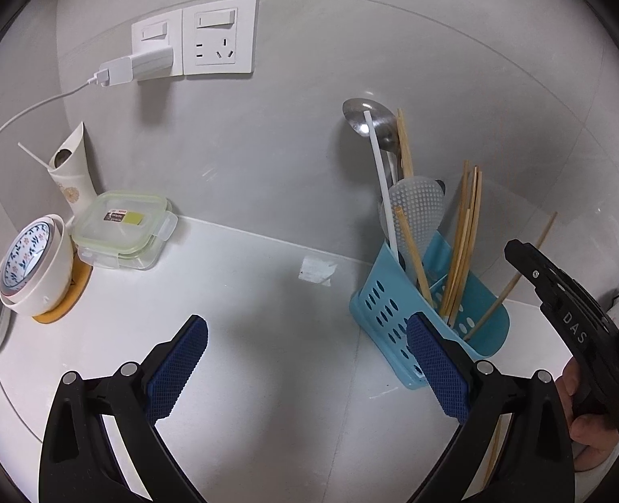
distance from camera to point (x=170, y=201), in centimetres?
37.2 centimetres
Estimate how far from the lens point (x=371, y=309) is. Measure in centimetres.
28.5 centimetres
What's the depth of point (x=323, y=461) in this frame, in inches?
7.8 inches
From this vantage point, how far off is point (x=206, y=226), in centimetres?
38.7 centimetres
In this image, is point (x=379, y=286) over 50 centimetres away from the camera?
no
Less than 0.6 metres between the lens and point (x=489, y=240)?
yes
